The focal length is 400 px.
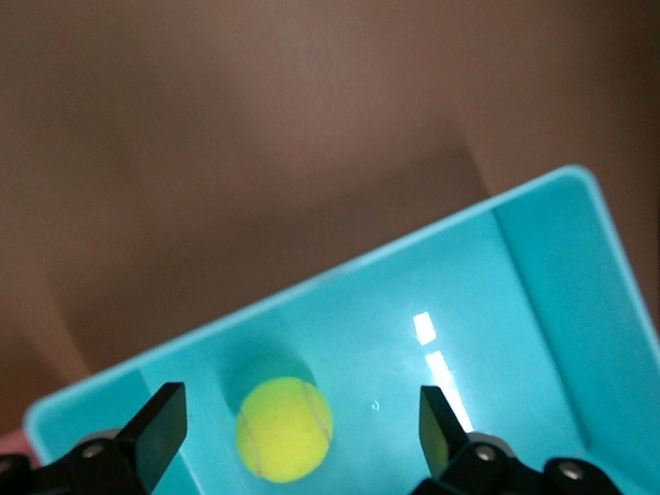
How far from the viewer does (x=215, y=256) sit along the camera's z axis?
0.281 meters

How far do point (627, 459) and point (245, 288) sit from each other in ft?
0.921

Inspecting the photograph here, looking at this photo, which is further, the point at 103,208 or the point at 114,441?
the point at 103,208

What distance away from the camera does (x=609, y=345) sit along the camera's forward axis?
0.776ft

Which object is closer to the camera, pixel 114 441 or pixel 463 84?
pixel 114 441

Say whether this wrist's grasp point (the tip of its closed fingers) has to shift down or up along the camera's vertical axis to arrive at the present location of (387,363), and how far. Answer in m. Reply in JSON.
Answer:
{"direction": "down", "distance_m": 0.024}

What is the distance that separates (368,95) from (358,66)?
21 millimetres

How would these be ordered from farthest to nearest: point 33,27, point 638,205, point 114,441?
point 638,205, point 33,27, point 114,441

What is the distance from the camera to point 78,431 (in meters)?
0.223

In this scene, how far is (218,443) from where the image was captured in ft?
0.961

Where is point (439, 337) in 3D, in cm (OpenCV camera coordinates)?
(7.8, 6.5, 29.1)

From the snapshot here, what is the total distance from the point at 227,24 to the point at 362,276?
19.9 centimetres

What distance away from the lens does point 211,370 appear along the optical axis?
0.946 feet

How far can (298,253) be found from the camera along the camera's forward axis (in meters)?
0.283

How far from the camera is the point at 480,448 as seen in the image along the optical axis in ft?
0.346

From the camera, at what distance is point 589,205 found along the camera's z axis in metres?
0.208

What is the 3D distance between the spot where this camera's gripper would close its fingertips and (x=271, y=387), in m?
0.120

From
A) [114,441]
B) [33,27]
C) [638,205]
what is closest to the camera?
[114,441]

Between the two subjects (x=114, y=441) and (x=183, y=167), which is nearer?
(x=114, y=441)

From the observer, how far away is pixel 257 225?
0.921ft

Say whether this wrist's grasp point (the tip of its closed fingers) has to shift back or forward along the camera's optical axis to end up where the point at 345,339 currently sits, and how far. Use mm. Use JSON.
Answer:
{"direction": "forward", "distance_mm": 126}

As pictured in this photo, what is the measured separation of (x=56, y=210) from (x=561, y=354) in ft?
1.231

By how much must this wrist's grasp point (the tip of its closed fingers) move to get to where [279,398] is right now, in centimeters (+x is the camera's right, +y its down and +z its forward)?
(-2.5, 4.1, 10.5)

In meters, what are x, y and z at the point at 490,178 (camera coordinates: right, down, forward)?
(0.113, -0.050, 0.286)

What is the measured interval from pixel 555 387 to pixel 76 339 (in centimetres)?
35.2

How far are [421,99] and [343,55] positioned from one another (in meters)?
0.062

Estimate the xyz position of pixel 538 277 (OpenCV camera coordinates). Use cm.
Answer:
(14.4, 2.0, 27.8)
